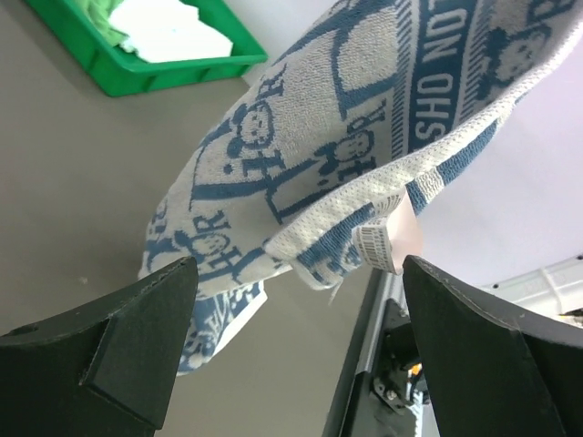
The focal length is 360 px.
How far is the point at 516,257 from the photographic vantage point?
0.770m

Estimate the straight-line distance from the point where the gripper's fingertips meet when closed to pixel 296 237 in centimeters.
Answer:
2.0

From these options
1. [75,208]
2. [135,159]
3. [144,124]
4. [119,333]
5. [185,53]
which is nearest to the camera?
[119,333]

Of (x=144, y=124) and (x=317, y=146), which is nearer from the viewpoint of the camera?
(x=317, y=146)

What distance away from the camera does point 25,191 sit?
0.321 metres

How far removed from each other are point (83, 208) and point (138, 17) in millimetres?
331

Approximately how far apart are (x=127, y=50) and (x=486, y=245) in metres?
0.778

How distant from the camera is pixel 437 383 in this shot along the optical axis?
11.1 cm

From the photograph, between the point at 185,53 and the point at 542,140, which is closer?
the point at 185,53

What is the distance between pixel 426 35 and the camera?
0.144m

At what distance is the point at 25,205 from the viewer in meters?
0.315

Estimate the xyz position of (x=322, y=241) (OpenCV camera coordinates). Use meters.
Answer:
(0.013, 0.011, 0.174)

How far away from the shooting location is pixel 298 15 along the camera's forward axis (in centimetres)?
69.4

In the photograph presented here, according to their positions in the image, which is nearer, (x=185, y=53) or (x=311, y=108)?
(x=311, y=108)

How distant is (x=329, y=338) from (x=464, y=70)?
0.423 m

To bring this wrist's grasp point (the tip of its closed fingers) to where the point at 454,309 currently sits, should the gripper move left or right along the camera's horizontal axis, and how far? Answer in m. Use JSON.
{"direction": "right", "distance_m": 0.043}

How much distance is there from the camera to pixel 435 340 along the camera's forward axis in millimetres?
112

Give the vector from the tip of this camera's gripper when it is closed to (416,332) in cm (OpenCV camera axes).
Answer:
(4.4, 2.3, -1.8)

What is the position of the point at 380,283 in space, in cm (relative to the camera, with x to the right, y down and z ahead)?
(16.1, 12.3, 68.0)

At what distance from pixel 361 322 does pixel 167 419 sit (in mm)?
345

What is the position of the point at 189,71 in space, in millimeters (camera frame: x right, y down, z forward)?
(-159, -219, 524)

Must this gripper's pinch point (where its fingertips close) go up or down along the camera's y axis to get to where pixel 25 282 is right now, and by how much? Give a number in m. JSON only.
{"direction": "down", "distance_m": 0.032}

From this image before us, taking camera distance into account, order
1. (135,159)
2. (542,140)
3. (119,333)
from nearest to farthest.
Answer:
1. (119,333)
2. (135,159)
3. (542,140)

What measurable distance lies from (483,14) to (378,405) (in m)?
0.485

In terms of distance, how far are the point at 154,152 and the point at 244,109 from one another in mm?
306

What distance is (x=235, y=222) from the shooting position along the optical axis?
0.694ft

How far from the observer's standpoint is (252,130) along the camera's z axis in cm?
18.2
